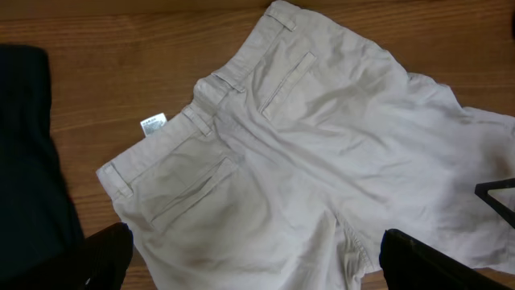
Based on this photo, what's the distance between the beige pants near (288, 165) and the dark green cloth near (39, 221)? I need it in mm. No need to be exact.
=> roughly 352 mm
